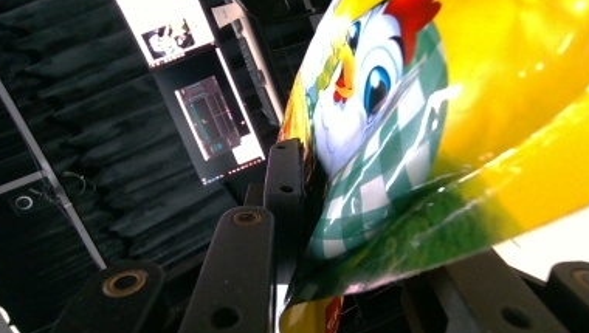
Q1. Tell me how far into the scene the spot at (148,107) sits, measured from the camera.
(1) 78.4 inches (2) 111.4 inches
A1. (1) 78.4 inches

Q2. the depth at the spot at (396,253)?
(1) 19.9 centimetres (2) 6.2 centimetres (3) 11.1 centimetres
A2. (2) 6.2 centimetres

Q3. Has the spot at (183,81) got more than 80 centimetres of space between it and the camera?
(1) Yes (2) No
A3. (1) Yes

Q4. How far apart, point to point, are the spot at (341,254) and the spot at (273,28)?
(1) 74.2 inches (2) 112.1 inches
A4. (1) 74.2 inches

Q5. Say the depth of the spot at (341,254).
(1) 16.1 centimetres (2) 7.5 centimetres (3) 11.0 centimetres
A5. (2) 7.5 centimetres

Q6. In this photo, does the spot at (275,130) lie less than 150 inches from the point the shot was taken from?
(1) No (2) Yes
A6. (2) Yes

